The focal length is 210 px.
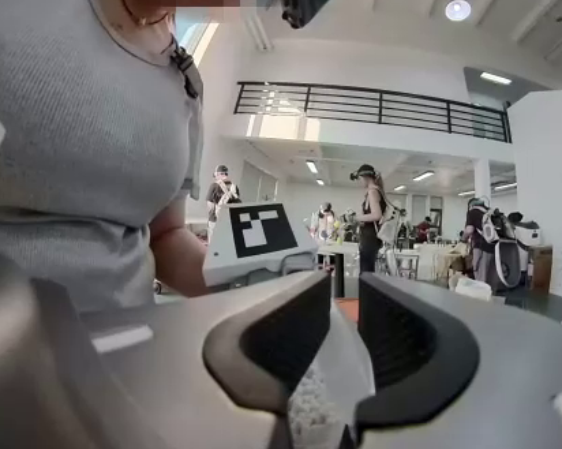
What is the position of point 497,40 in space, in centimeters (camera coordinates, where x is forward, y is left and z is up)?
(188.7, -537.1, 461.3)

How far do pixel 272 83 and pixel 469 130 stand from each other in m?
4.47

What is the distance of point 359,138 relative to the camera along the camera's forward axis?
10.781ft

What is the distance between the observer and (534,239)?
5.761 feet

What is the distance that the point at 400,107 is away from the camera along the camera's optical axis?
309.8 cm

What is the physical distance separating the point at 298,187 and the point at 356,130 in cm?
392.6

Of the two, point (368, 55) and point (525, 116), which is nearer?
point (525, 116)

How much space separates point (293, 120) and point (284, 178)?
360.7 centimetres

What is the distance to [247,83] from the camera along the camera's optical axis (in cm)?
393.6

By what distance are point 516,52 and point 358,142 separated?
5634mm

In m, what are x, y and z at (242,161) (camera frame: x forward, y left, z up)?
(5.028, 0.998, 1.490)

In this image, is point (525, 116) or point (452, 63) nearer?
point (525, 116)

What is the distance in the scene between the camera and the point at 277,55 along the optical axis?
148.89 inches

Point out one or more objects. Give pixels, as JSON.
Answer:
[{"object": "thin lid", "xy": [330, 374]}]

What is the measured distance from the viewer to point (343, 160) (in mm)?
4560

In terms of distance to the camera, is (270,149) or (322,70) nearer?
(322,70)

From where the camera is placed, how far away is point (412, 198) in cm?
583.1

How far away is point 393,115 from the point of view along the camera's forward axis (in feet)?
10.25
